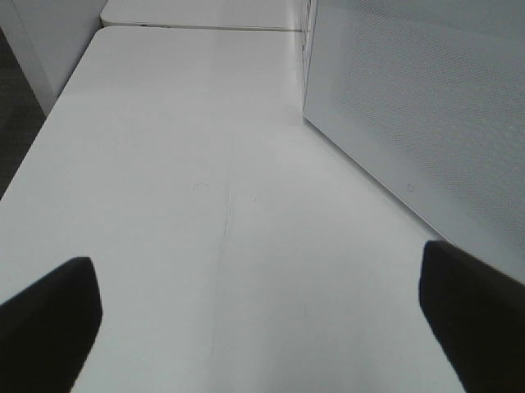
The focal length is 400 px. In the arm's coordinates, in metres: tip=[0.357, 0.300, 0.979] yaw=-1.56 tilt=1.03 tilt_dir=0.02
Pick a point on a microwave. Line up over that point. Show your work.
Microwave: at (414, 82)
Spot straight below the gripper: below the image
Gap right in the image ≈ 0.139 m
Gap up in the image ≈ 0.245 m
Image right, in the arm's axes = (cos(yaw), sin(yaw)) = (cos(-1.56), sin(-1.56)) = (0.011, -1.000)
Image up, in the arm's axes = (-sin(yaw), cos(yaw)) = (1.000, 0.011)
Move = gap right × image right + gap up × image up = 0.139 × (0.011, -1.000) + 0.245 × (1.000, 0.011) = (0.247, -0.136) m
New position = tip + move = (0.357, 0.300) + (0.247, -0.136) = (0.604, 0.164) m
Length of the move = √(0.247² + (-0.136)²) = 0.282 m
Lined up before the move (within 0.02 m)? 0.282 ≥ 0.02, so no
